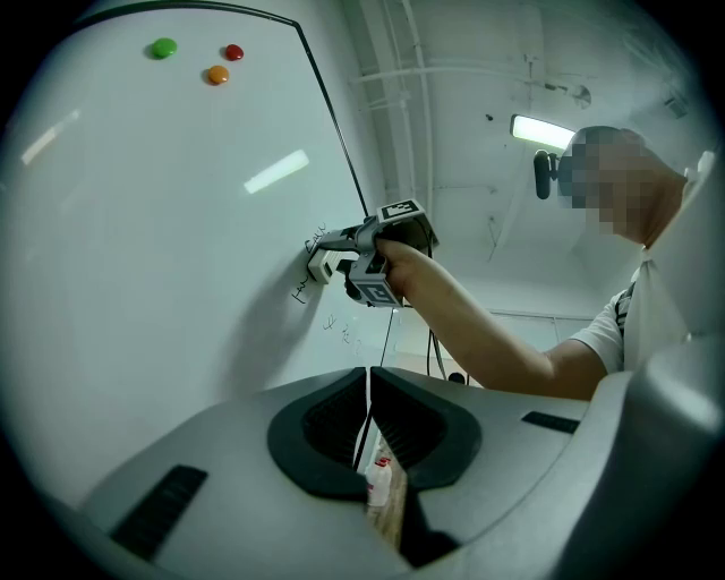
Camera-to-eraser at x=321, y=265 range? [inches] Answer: 11.5
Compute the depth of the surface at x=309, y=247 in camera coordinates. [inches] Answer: 11.9
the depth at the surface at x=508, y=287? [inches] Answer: 82.0
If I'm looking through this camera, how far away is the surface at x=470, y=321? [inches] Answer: 6.9
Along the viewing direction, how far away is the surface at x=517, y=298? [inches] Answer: 77.3
